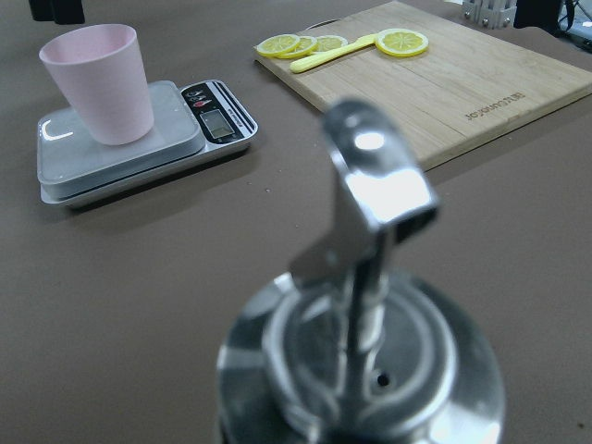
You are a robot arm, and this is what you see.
[request] So how far away from us is the spot at column 235, row 315 in this picture, in cm? Use a full sentence.
[reply] In this image, the depth of the spot at column 235, row 315 is roughly 28.6 cm.
[request] How far would I have to move to get from the spot at column 524, row 110 to the spot at column 360, row 352 in a straight line, in cm? Use a full sentence.
[reply] The distance from the spot at column 524, row 110 to the spot at column 360, row 352 is 34.4 cm.
[request] Is the spot at column 563, row 192 or is the spot at column 263, row 105 the farther one from the camera? Use a full sentence.
[reply] Of the pair the spot at column 563, row 192 and the spot at column 263, row 105, the one farther out is the spot at column 263, row 105.
[request] I'm trying to figure out if the spot at column 360, row 352 or the spot at column 524, row 110 is closer to the camera. Which? Use a full sentence.
[reply] Weighing the spot at column 360, row 352 against the spot at column 524, row 110 for camera distance, the nearer is the spot at column 360, row 352.
[request] Give me the depth of the spot at column 279, row 260. Measure in cm. Use a full sentence.
[reply] Relative to the camera, the spot at column 279, row 260 sits at a depth of 31.6 cm.
[request] Depth to the spot at column 217, row 113, please. Measure in cm. Use a full sentence.
[reply] Seen from the camera, the spot at column 217, row 113 lies at a depth of 44.3 cm.
